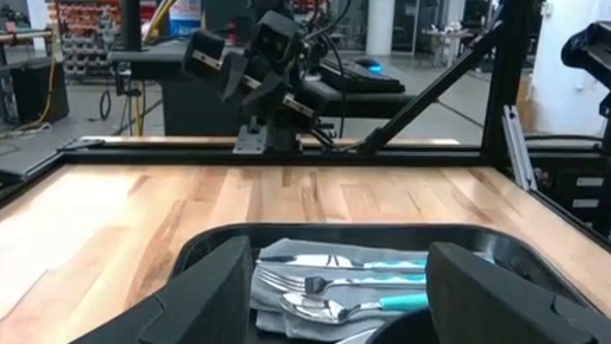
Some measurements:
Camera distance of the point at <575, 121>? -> roughly 3720 millimetres
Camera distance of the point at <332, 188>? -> roughly 702 millimetres
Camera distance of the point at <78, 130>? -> roughly 4050 millimetres
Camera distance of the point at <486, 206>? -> roughly 652 millimetres
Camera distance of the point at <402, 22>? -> roughly 4865 millimetres
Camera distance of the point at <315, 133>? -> roughly 843 millimetres
